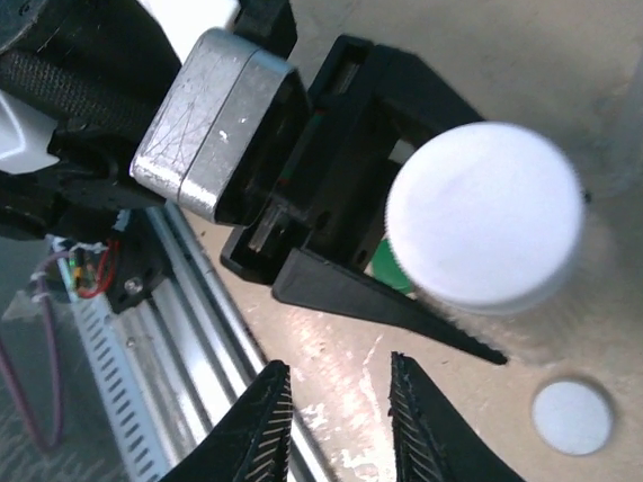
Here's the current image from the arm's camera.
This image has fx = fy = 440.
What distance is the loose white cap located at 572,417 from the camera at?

about 235 mm

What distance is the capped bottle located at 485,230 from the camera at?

about 89 mm

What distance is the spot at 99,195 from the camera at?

about 255 mm

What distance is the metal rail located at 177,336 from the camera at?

about 376 mm

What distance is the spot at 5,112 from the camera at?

about 196 mm

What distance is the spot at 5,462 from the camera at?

about 422 mm

